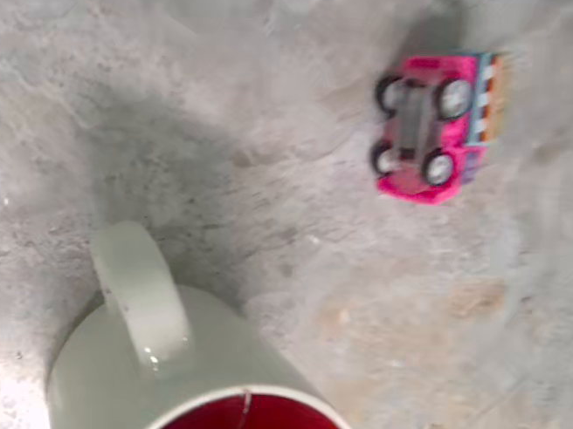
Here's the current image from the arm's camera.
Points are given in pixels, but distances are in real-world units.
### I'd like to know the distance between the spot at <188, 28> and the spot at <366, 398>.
around 16.5 cm

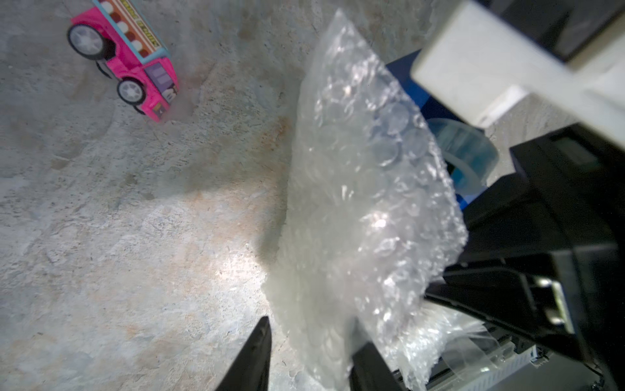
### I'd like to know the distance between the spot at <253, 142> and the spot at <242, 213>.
around 5.0 cm

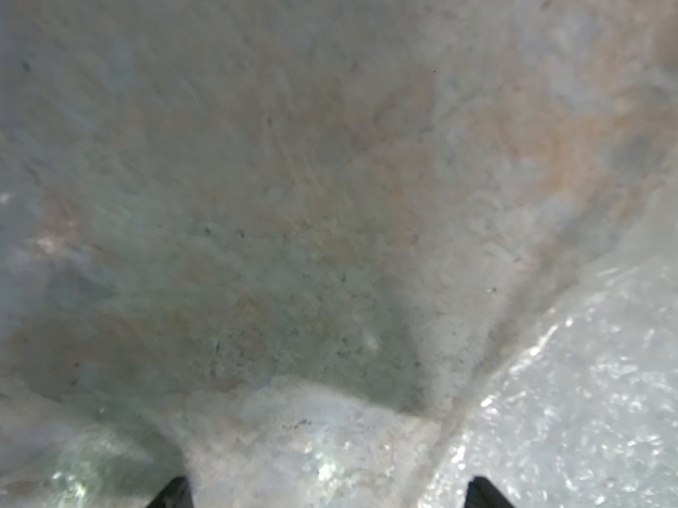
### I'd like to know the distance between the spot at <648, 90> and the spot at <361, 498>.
around 12.5 cm

